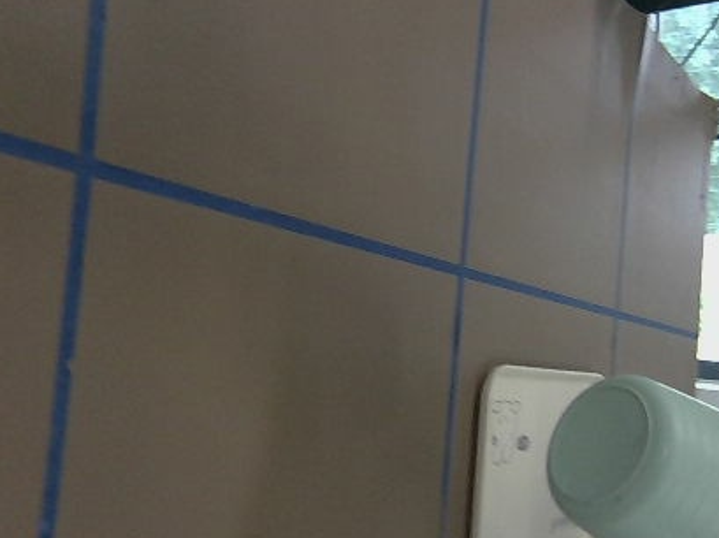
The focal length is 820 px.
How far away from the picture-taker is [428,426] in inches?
27.93

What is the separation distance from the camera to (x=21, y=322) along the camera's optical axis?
0.414 m

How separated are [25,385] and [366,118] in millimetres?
327

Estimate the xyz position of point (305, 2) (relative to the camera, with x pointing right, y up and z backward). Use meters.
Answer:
(-0.037, 0.183, -0.572)

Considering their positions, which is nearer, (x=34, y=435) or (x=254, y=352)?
(x=34, y=435)

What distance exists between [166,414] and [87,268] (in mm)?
102

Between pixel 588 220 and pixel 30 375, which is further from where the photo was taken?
pixel 588 220

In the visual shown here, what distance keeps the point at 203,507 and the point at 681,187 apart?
991 mm

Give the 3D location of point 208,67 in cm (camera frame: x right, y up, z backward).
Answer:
(-9.2, 12.2, -50.5)

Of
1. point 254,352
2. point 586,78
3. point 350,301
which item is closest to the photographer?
point 254,352

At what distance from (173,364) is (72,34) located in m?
0.191

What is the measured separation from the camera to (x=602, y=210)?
39.71 inches

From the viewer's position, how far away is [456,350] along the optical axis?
0.743 metres

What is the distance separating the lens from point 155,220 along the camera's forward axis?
477 millimetres

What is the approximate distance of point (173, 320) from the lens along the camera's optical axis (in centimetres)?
48.9

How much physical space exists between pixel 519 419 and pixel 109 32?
0.569 metres

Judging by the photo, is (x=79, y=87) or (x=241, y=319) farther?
(x=241, y=319)

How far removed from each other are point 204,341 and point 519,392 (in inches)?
16.89

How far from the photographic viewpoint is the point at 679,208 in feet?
4.100

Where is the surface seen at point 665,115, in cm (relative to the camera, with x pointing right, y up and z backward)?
(44.2, 22.2, -118.0)

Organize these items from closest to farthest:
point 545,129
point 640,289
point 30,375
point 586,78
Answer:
1. point 30,375
2. point 545,129
3. point 586,78
4. point 640,289

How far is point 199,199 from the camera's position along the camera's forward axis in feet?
1.651

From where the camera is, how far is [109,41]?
17.73 inches
